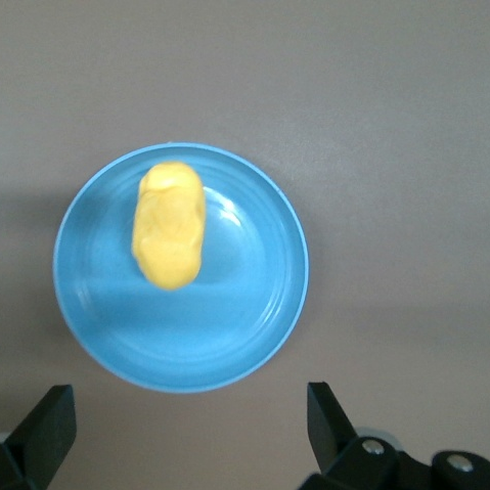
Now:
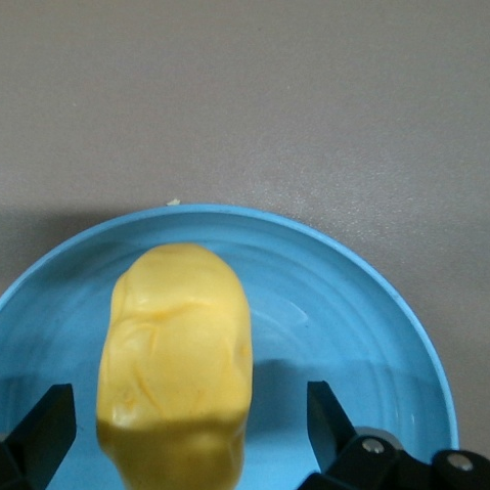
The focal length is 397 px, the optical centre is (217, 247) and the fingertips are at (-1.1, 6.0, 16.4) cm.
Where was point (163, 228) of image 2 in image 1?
[163, 155]
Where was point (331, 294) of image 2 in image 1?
[251, 193]
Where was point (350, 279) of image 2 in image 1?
[259, 184]
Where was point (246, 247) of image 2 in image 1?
[206, 167]
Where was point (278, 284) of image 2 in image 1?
[223, 188]
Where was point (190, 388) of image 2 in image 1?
[175, 222]
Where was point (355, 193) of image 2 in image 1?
[267, 140]
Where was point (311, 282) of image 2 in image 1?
[241, 187]
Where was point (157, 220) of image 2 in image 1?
[160, 151]
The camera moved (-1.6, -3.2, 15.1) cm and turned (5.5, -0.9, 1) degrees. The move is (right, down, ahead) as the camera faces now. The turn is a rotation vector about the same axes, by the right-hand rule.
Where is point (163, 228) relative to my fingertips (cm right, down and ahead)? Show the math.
Same point in image 1: (163, 155)
Lens distortion: small
Corrected for the turn = (163, 155) rotated by (-5.5, 0.9, -1) degrees = (169, 195)
Parallax in y = 195 − 228 = -33 px
Pixels from centre = 195 − 247 = -52 px
Depth = (focal length × move down − pixels from centre × move ahead) ÷ parallax = (397 × (-3.2) − (-52) × 15.1) ÷ (-33) = (-1270.4 − (-785.2)) ÷ (-33) = -485.2 ÷ (-33) = 14.7 cm
Right of the camera = (x − centre x) × depth ÷ focal length = (163 − 217) × 14.7 ÷ 397 = -2.0 cm
Down from the camera = (y − centre y) × depth ÷ focal length = (228 − 247) × 14.7 ÷ 397 = -0.7 cm
From the fingertips = (right, down, depth) − fingertips = (-2.0, -0.7, 14.7) − (-1.1, 6.0, 16.4) = (-0.9, -6.7, -1.7) cm
Between the fingers? no
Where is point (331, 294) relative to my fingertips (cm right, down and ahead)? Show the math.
Same point in image 1: (251, 193)
Lens distortion: small
Corrected for the turn = (251, 193) rotated by (-5.5, 0.9, -1) degrees = (256, 231)
Parallax in x = 256 − 331 = -75 px
Pixels from centre = 256 − 217 = 39 px
Depth = (focal length × move right − pixels from centre × move ahead) ÷ parallax = (397 × (-1.6) − 39 × 15.1) ÷ (-75) = (-635.2 − 588.9) ÷ (-75) = -1224.1 ÷ (-75) = 16.3 cm
Right of the camera = (x − centre x) × depth ÷ focal length = (331 − 217) × 16.3 ÷ 397 = 4.7 cm
Down from the camera = (y − centre y) × depth ÷ focal length = (294 − 247) × 16.3 ÷ 397 = 1.9 cm
From the fingertips = (right, down, depth) − fingertips = (4.7, 1.9, 16.3) − (-1.1, 6.0, 16.4) = (5.8, -4.1, -0.1) cm
Between the fingers? no
